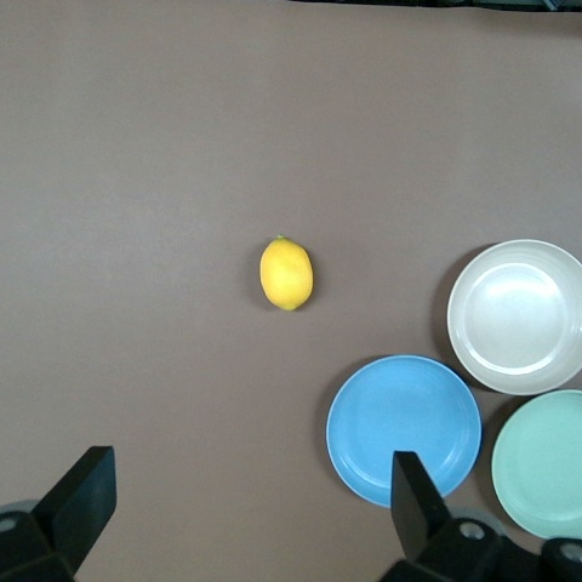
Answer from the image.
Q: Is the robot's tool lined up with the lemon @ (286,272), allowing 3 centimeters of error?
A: No
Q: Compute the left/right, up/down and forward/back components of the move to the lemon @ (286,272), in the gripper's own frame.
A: Right 1.3 centimeters; up 5.6 centimeters; forward 39.6 centimeters
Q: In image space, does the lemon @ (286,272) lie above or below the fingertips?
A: Above
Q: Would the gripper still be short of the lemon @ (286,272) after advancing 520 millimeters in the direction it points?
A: No
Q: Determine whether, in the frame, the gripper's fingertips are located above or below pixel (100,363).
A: Below
